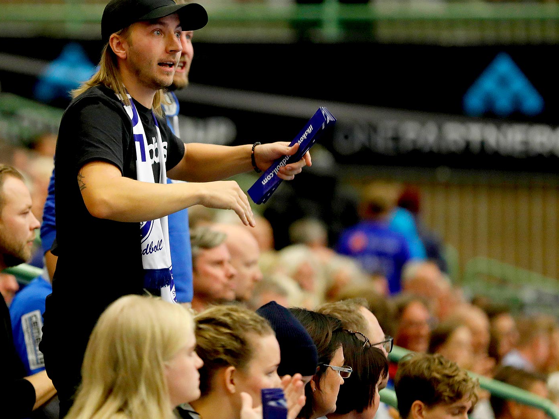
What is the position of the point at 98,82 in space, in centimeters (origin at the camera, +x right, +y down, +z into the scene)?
(-52, -37, 554)

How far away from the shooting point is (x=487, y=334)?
13076 mm

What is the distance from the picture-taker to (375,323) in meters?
7.14

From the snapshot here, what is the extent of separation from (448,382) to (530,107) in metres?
14.9

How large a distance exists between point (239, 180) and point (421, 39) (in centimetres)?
260

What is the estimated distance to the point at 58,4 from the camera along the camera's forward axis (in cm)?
2522

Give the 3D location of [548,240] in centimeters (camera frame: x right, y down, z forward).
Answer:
(338, 39, 2416)

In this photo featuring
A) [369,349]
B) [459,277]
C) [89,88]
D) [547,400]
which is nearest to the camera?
[89,88]

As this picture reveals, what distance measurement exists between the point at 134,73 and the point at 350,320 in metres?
1.71

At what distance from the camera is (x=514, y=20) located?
23429 mm

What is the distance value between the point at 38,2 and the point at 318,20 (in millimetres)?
4403

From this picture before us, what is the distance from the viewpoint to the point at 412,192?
66.3 ft

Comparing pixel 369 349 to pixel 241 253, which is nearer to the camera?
pixel 369 349

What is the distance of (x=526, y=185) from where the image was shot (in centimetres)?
2337

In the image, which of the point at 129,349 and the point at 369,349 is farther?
the point at 369,349

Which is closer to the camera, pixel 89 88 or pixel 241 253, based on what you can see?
pixel 89 88

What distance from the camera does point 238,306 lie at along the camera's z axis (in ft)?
17.6

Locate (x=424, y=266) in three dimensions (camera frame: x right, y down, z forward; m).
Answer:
(1.18, 0.47, 15.65)

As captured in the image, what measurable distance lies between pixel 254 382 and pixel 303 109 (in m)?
16.7

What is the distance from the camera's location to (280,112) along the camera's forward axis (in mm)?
21702

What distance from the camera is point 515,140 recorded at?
72.2 ft

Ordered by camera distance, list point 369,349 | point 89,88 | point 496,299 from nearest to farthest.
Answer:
point 89,88, point 369,349, point 496,299

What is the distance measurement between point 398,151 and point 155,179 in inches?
661
